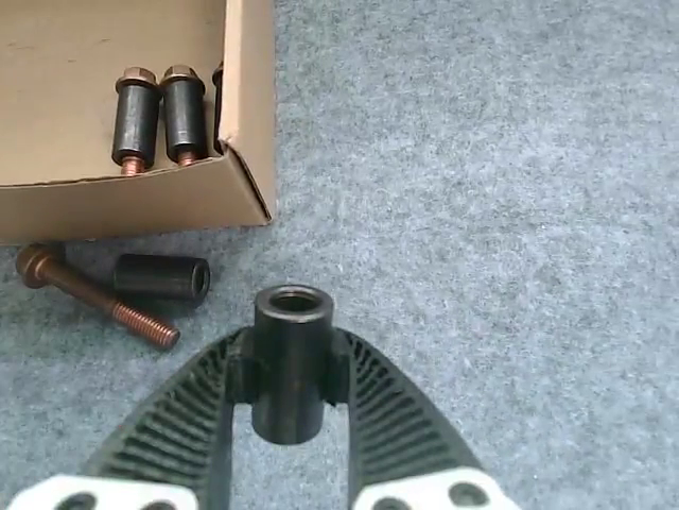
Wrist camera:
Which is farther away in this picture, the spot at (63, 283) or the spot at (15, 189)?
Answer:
spot at (63, 283)
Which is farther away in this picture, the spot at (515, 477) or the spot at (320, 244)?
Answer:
spot at (320, 244)
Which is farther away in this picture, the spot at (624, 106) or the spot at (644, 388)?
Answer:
spot at (624, 106)
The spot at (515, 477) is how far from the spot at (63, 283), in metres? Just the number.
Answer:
0.194
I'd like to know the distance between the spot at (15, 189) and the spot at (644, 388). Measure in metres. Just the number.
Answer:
0.234
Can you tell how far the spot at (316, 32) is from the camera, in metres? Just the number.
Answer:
0.251
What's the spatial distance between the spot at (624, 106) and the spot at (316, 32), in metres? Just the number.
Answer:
0.154
